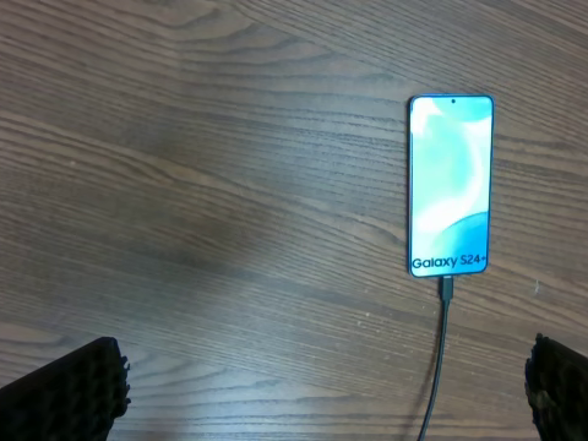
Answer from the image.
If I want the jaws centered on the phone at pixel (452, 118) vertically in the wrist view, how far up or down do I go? up 0.1 in
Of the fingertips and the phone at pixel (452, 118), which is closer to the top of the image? the phone at pixel (452, 118)
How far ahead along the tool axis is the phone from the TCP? 10.6 in
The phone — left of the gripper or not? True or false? false
